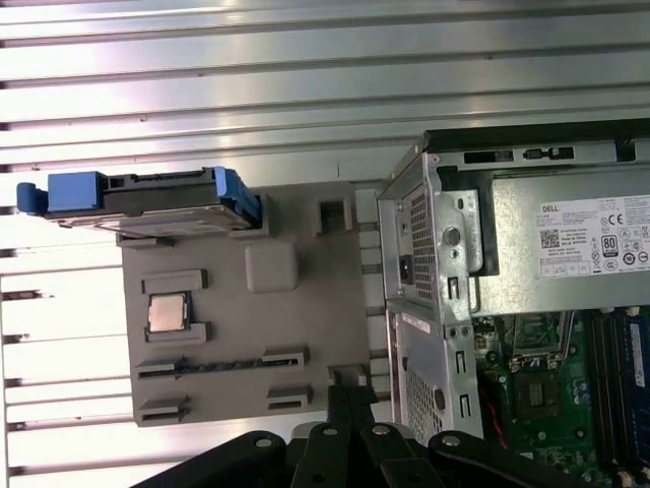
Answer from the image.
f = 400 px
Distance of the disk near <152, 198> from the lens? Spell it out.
nine inches
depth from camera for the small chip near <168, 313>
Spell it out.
fourteen inches
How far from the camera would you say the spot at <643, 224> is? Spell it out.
nine inches
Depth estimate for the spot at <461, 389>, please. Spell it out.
eight inches
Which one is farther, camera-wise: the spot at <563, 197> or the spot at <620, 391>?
the spot at <620, 391>
